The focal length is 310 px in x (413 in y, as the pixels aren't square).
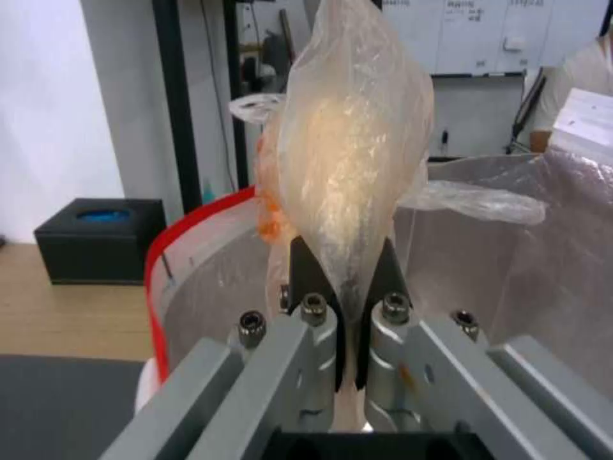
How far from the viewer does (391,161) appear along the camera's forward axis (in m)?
0.114

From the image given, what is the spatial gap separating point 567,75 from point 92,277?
6.551 ft

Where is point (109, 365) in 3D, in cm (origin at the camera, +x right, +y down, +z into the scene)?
(-32.2, 16.5, 50.0)

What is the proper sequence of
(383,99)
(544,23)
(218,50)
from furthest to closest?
(544,23) > (218,50) > (383,99)

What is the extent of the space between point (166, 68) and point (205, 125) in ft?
0.937

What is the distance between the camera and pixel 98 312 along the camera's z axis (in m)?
0.588

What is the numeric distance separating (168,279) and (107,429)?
1.169 ft

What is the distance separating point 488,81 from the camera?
2.559 meters

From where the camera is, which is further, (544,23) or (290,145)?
(544,23)

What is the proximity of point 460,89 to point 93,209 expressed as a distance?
2.728 metres

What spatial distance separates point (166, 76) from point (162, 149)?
165mm

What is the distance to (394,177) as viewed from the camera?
4.54 inches

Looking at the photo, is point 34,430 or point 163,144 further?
point 163,144

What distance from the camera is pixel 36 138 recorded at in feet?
2.162

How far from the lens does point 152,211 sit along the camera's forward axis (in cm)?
67.1

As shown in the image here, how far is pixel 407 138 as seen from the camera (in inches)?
4.67

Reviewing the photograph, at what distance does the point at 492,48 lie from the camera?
232.1cm

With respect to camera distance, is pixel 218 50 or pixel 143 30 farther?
pixel 218 50

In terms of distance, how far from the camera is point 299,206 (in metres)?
0.117

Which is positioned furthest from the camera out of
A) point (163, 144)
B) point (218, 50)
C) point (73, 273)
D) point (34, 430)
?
point (218, 50)

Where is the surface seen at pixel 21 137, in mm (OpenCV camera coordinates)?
(-614, -149, 660)

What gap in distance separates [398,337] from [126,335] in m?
0.588

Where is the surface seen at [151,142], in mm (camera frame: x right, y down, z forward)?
(-396, -165, 778)
